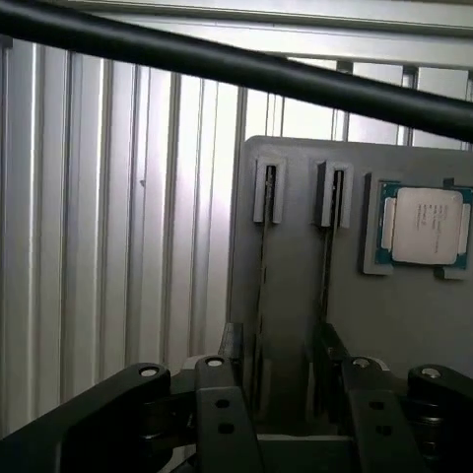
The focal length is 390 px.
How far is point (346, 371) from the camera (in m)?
0.102
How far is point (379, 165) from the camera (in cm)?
22.6
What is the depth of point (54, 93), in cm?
22.8
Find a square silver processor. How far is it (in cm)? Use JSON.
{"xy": [423, 222], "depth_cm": 21.6}
